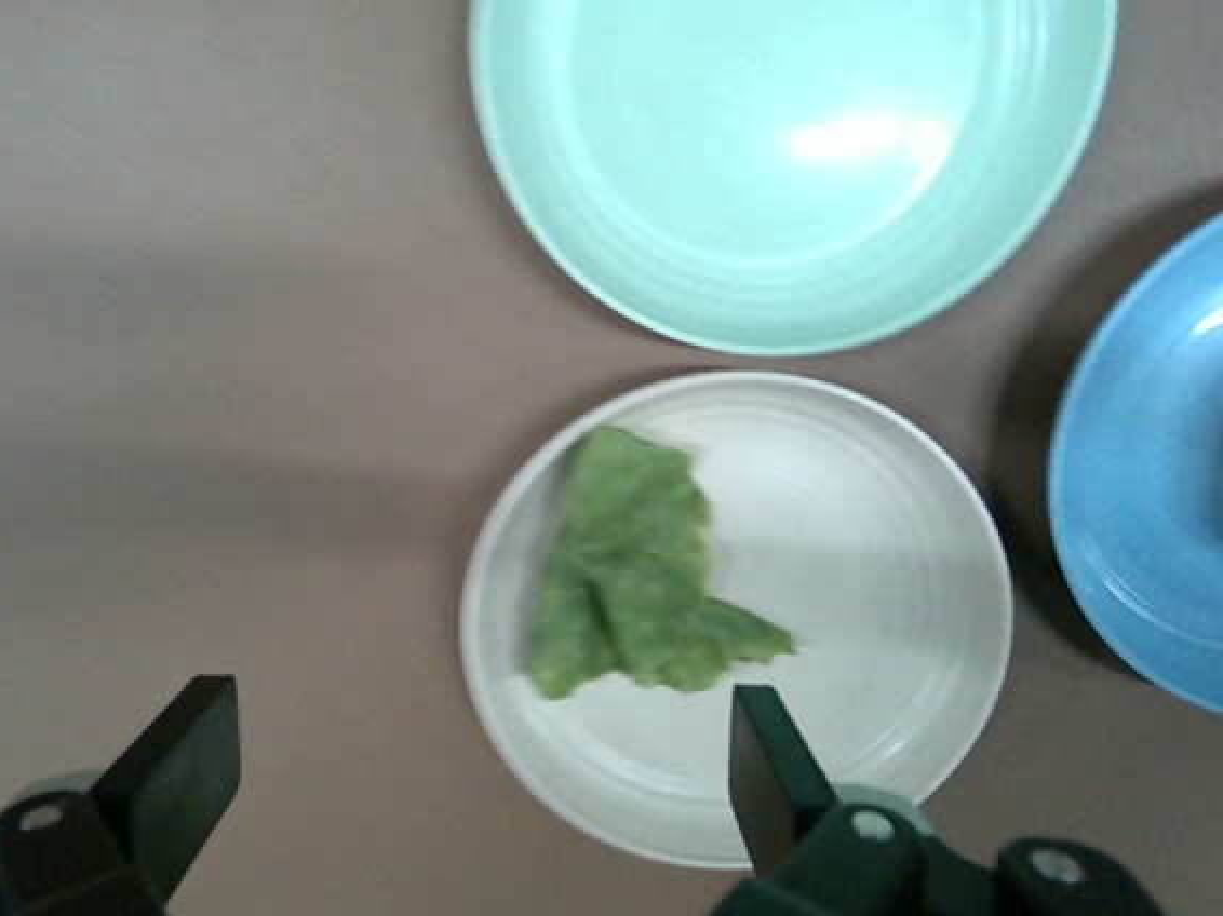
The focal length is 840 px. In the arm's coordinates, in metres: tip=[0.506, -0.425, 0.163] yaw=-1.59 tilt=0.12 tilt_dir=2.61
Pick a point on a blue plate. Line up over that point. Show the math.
Blue plate: at (1139, 428)
Where the gripper would land: (531, 505)
Gap right in the picture: about 0.214 m
Gap up in the picture: about 0.026 m
Picture right, in the arm's axes = (cos(yaw), sin(yaw)) = (cos(-1.59), sin(-1.59)) = (-0.019, -1.000)
Picture up, in the arm's axes = (-sin(yaw), cos(yaw)) = (1.000, -0.019)
Move = gap right * picture right + gap up * picture up = 0.214 * (-0.019, -1.000) + 0.026 * (1.000, -0.019) = (0.022, -0.214) m
Target = tip + move = (0.506, -0.425) + (0.022, -0.214) = (0.528, -0.639) m
Distance to move = sqrt(0.022^2 + (-0.214)^2) = 0.215 m
Lined up before the move (within 0.02 m)? 0.215 >= 0.02, so no
